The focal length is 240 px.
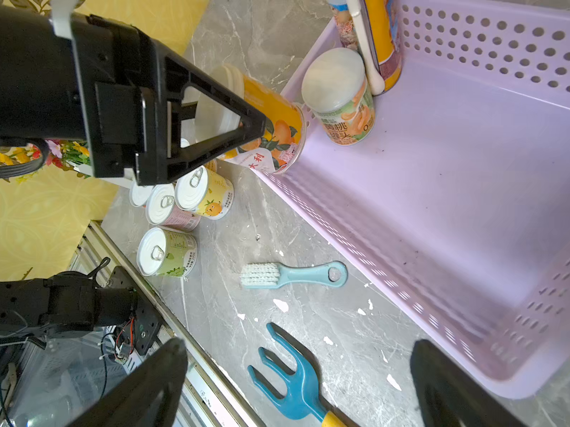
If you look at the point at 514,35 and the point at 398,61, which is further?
the point at 398,61

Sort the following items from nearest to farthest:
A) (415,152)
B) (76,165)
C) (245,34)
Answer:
(415,152)
(76,165)
(245,34)

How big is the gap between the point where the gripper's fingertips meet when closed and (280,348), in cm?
25.7

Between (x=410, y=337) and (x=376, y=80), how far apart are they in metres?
0.287

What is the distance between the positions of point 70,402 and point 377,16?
2.670 feet

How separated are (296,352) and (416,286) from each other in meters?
0.161

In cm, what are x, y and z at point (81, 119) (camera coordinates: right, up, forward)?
(-10.7, 4.6, 13.0)

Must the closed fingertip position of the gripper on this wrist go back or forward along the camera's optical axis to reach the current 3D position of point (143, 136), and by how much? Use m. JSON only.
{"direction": "forward", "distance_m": 0.030}

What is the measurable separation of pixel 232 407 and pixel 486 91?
49.6cm

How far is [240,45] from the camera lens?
1.757ft

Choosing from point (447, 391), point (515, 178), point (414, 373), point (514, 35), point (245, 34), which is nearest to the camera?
point (447, 391)

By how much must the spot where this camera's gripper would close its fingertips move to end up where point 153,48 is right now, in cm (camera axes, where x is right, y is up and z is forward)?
(-6.5, 12.3, 2.0)

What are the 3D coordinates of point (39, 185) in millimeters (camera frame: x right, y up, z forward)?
(-545, 58, 553)

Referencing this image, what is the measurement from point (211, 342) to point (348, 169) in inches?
12.75

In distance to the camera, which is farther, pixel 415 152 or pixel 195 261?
pixel 195 261

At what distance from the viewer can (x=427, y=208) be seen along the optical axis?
274mm

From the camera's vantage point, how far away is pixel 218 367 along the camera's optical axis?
1.193 ft

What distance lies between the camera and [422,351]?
0.086m

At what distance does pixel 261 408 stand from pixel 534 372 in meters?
0.292

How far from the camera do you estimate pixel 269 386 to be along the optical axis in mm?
317

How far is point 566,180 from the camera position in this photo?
22.0cm

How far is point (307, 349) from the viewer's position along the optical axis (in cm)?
30.5

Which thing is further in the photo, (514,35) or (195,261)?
(195,261)

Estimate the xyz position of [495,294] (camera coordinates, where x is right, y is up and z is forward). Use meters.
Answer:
(0.205, -0.074, 0.227)

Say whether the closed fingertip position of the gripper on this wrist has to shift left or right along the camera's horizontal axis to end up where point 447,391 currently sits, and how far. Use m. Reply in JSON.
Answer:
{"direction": "right", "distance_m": 0.045}

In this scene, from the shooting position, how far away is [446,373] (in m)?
0.072

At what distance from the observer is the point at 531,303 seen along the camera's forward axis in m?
0.200
